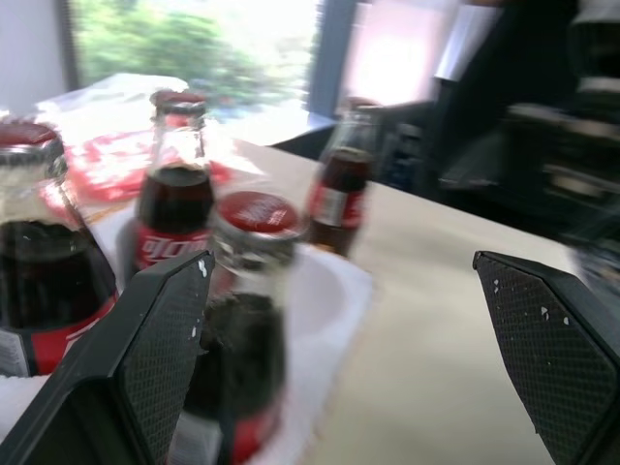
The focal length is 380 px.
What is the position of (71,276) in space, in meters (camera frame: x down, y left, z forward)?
(0.018, 0.101, 0.160)

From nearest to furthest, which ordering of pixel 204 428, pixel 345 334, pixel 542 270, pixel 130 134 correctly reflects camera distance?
pixel 542 270 → pixel 204 428 → pixel 345 334 → pixel 130 134

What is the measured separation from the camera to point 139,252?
225mm

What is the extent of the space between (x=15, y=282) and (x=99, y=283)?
0.101 feet

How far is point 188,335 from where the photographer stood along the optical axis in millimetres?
81

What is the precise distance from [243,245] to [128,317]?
9.6cm

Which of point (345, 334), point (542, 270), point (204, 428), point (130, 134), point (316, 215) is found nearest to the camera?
point (542, 270)

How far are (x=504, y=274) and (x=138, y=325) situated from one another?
7.7 cm

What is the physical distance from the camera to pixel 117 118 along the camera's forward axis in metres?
0.494

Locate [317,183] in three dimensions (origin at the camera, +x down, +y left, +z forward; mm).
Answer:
(-45, -7, 344)

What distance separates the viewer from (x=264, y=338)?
0.500 ft

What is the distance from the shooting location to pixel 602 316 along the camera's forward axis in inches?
2.53

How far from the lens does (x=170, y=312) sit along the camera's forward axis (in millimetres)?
73

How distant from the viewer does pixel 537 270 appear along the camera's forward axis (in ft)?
0.253

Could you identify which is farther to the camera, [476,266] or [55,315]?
[55,315]

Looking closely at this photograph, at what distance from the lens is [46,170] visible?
14.4 cm

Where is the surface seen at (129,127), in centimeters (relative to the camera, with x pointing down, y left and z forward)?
(-13.7, 23.0, 48.6)

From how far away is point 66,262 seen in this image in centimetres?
15.8

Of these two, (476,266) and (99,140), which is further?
(99,140)

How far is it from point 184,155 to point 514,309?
0.613ft

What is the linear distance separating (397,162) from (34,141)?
0.893 metres

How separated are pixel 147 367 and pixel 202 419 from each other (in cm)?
9.4

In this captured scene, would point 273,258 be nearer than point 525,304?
No
